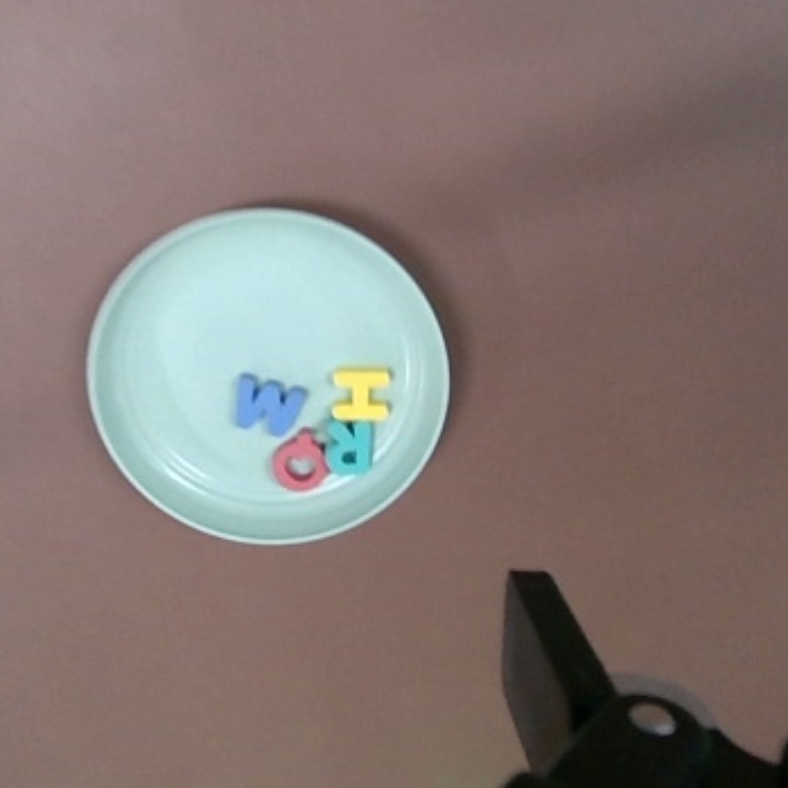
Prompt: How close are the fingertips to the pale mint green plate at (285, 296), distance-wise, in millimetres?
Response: 336 millimetres

